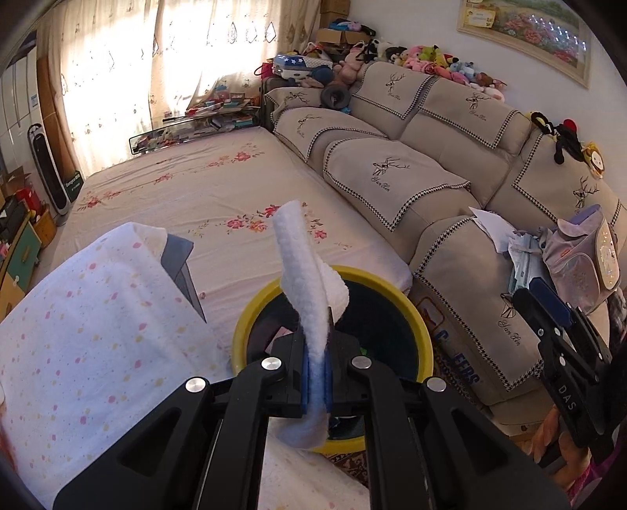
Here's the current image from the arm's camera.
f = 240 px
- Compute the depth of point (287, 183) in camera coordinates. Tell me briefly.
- Close to 52.8 inches.
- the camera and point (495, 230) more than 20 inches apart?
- yes
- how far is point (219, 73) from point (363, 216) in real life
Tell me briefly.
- 83.5 inches
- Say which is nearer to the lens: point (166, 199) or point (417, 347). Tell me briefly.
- point (417, 347)
